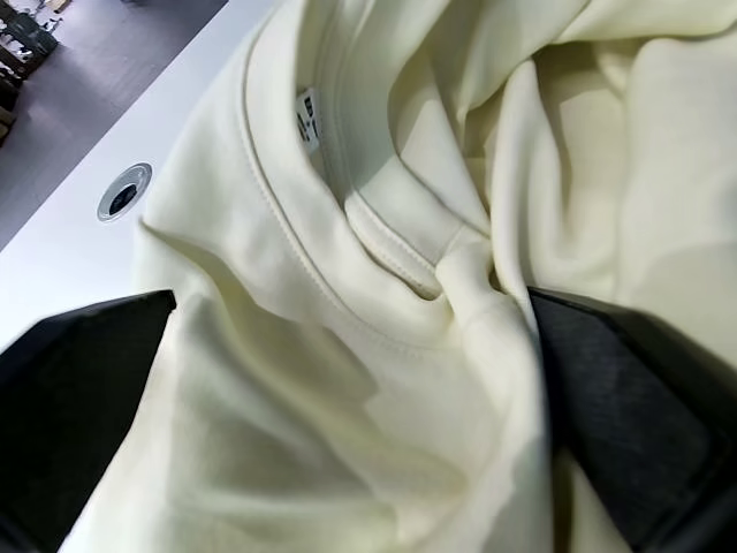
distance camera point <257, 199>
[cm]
10
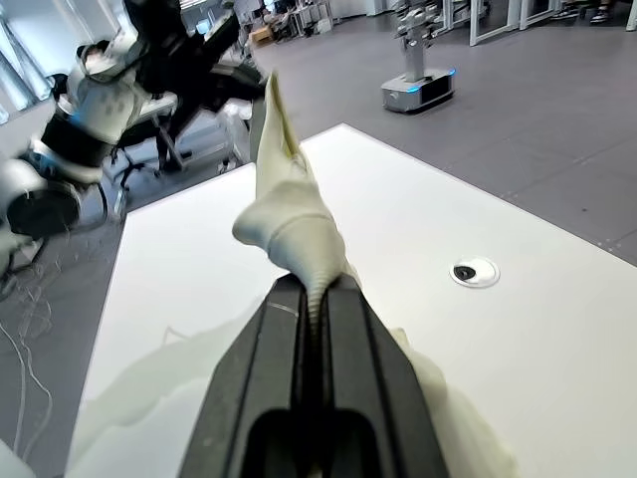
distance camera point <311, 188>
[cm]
12
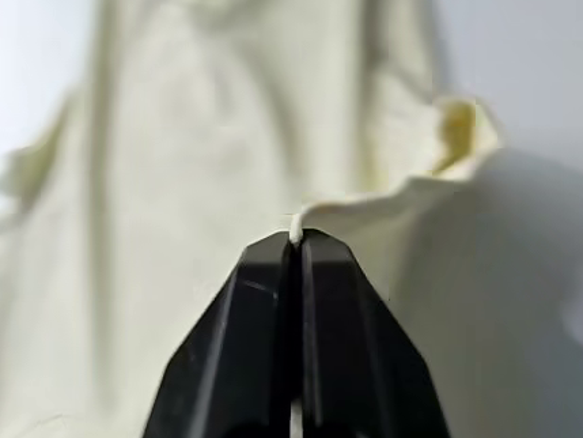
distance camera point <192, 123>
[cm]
24
